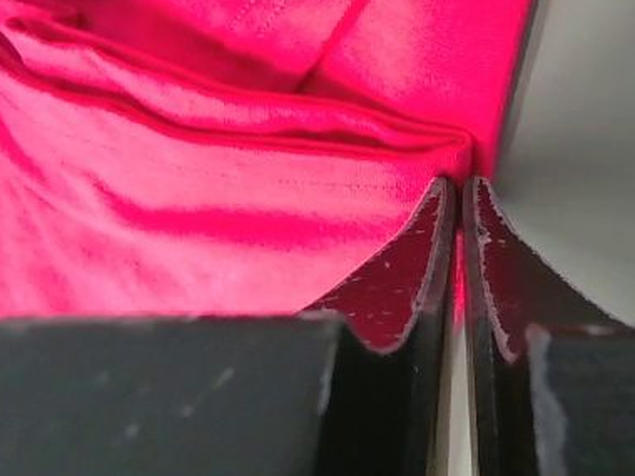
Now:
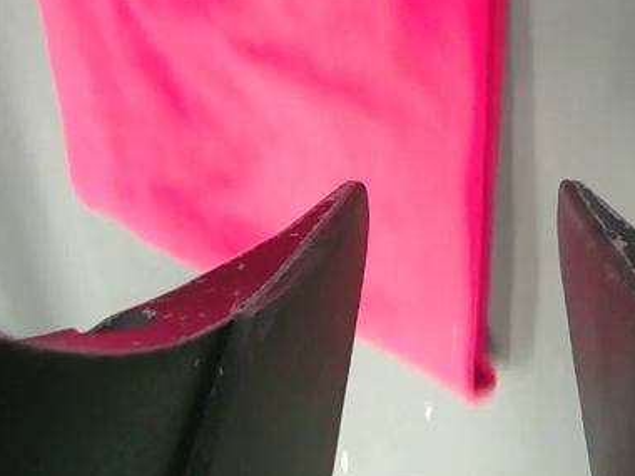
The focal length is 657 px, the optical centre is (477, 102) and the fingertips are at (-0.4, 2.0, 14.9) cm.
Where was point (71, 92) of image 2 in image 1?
out of view
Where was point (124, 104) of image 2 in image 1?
[11, 305]
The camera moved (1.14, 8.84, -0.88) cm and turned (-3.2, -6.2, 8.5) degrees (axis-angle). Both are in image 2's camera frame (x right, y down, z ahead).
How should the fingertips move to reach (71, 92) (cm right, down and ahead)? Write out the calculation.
Same point in image 1: out of view, so can't triangulate
Depth by eye ≈ 29.6 cm
Right of the camera ≈ -18.6 cm
Down from the camera ≈ -0.4 cm
Offset = (right, down, depth) − fingertips = (-18.6, -0.4, 29.6) − (-0.4, 2.0, 14.9) = (-18.2, -2.4, 14.7) cm
Between the fingers? no
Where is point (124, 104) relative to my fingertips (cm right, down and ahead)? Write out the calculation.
Same point in image 1: (11, 305)
Lens distortion: small
With the camera's turn undone = (11, 305) rotated by (3.2, 6.2, -8.5) degrees = (146, 310)
Disparity in y = 310 − 104 = 206 px
Pixels from centre = 310 − 102 = 208 px
Depth = (focal length × move down − pixels from centre × move ahead) / disparity = (657 × 8.84 − 208 × (-0.88)) / 206 = (5807.88 − (-183.04)) / 206 = 5990.92 / 206 = 29.1 cm
Right of the camera ≈ -15.8 cm
Down from the camera ≈ 0.1 cm
Offset = (right, down, depth) − fingertips = (-15.8, 0.1, 29.1) − (-0.4, 2.0, 14.9) = (-15.4, -1.9, 14.2) cm
Between the fingers? no
